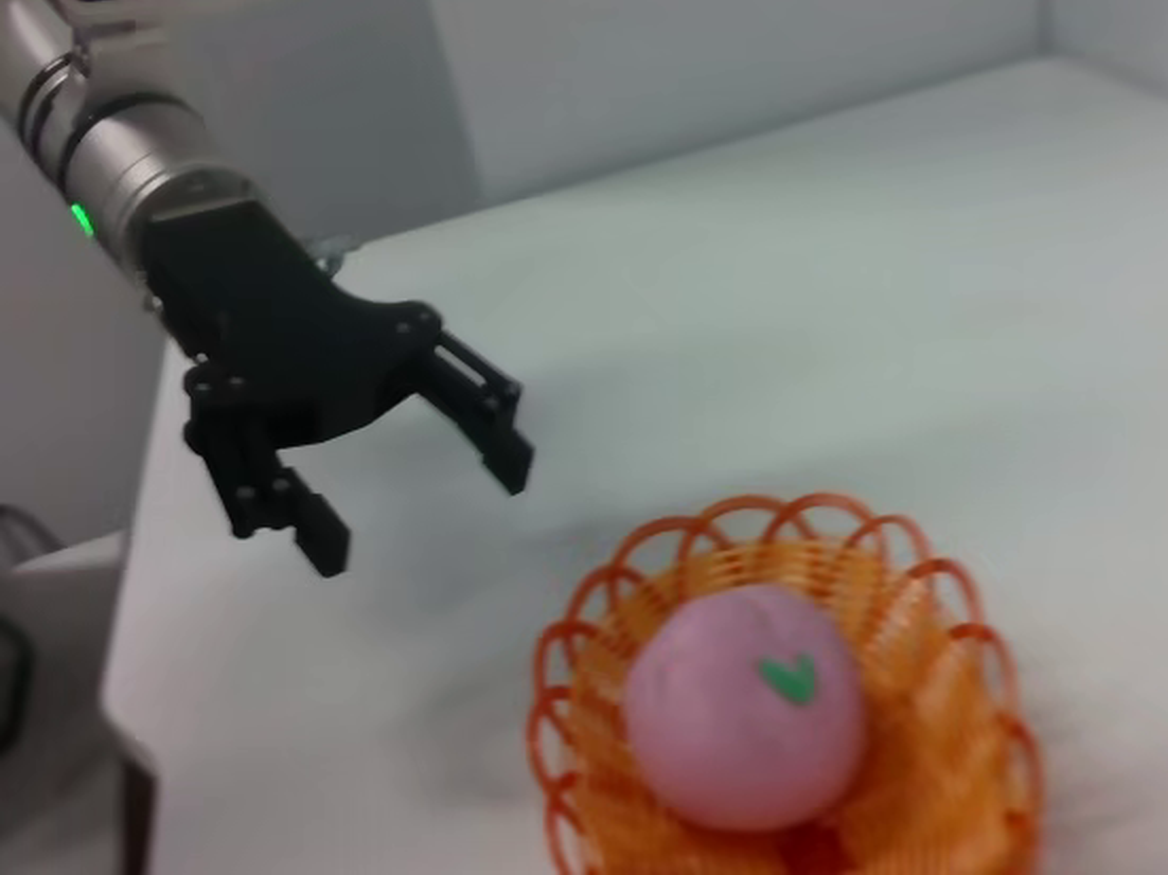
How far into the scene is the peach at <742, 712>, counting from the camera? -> Maybe 31.2 centimeters.
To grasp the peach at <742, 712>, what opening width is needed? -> 6.0 centimeters or so.
